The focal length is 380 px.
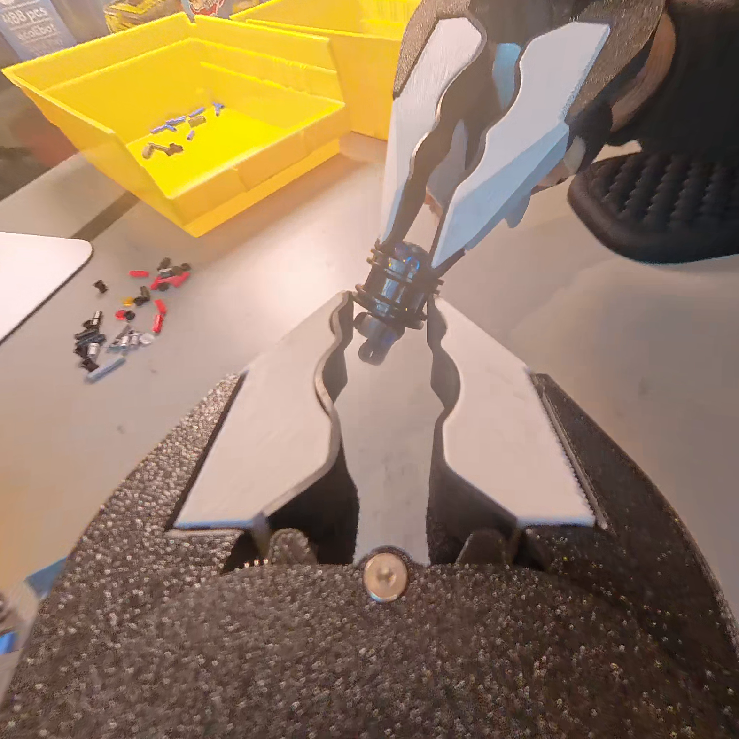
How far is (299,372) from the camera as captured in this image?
0.097 m

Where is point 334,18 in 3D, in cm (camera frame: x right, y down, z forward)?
(-4.7, -49.5, 49.0)

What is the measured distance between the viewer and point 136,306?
1.039 ft

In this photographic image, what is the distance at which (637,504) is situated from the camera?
6.5 cm

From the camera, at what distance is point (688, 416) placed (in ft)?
0.650

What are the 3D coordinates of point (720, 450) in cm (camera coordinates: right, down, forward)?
(18.3, 4.0, 18.7)

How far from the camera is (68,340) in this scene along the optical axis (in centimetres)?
30.7

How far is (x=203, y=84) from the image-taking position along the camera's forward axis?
0.505 metres

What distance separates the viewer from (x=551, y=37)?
0.392 ft

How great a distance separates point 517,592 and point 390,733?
2.1cm

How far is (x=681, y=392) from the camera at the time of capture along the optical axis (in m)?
0.206

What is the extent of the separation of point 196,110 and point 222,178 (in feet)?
0.988

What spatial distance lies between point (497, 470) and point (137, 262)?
380mm

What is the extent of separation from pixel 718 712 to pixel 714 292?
0.948 feet

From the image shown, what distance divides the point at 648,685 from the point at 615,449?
0.131ft

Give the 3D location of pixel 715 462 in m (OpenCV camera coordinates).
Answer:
(0.177, 0.046, 0.184)

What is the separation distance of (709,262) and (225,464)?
1.111 feet

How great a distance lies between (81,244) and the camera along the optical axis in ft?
1.220
